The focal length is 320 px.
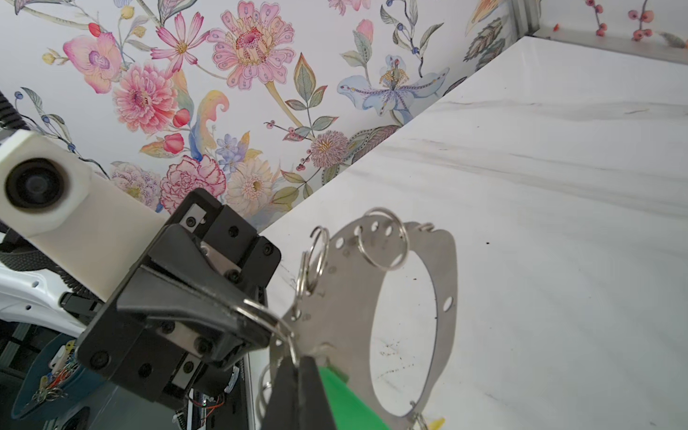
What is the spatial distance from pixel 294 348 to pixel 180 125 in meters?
0.591

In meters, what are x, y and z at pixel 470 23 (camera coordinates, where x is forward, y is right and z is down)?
(0.660, 0.245, -0.361)

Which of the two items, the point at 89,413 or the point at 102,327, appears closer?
the point at 102,327

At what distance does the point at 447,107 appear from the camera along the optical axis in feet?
2.080

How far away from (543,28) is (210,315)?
0.796m

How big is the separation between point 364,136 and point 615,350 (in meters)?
0.518

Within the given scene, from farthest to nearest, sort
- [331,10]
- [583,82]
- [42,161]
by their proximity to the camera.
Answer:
[331,10], [583,82], [42,161]

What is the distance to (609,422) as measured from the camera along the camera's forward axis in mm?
303

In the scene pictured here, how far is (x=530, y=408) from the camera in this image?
0.328 m

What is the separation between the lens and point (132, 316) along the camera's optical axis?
13.4 centimetres

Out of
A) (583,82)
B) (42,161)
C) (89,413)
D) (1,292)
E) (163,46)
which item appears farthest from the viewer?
(89,413)

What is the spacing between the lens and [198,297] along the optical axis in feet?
0.387

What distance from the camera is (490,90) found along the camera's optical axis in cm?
60.6

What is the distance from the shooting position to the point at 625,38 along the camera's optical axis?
1.826 ft

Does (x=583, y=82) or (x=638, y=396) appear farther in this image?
(x=583, y=82)

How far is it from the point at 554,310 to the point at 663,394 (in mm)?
85

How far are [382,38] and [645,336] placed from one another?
0.544 metres

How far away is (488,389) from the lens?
0.349 m

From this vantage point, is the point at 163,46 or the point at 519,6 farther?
the point at 519,6

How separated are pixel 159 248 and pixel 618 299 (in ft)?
1.332

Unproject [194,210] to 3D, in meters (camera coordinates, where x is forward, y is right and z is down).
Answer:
(0.178, -0.091, -0.003)

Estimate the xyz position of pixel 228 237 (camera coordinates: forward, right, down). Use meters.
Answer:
(0.185, -0.071, 0.013)

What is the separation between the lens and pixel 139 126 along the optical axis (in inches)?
21.19
